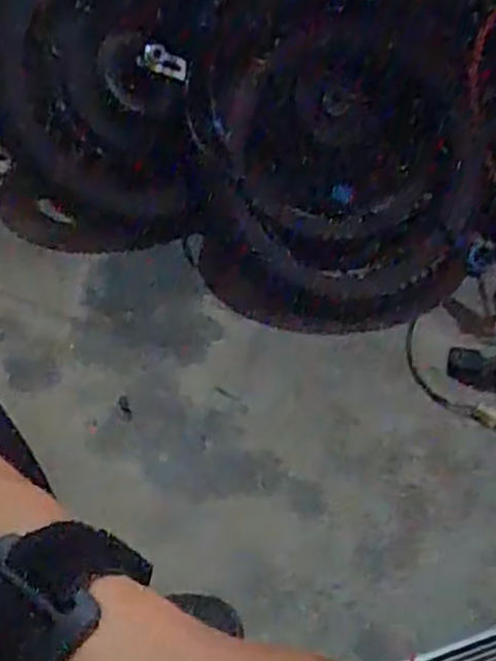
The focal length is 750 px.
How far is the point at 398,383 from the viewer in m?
0.95

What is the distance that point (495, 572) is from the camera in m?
0.80

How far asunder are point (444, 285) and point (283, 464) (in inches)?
14.56

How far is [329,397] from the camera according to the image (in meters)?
0.93

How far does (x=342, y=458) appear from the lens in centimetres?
87.8

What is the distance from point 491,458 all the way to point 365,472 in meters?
0.15

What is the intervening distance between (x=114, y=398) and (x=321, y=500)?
0.27m

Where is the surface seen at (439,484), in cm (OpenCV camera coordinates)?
(22.0, 18.3, 86.6)

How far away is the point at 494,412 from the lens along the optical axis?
0.94m

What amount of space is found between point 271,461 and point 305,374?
0.426ft

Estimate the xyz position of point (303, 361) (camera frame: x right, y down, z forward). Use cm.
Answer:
(6.9, 4.6, 95.8)

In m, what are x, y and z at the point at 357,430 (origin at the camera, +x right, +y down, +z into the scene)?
(0.131, 0.126, 0.903)

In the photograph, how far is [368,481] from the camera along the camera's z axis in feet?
2.81

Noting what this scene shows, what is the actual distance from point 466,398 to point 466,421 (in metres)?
0.03

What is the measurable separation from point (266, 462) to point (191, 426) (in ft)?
0.33

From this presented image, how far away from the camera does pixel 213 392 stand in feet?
2.99

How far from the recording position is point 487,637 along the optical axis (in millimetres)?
687

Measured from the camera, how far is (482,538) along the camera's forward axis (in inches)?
32.55
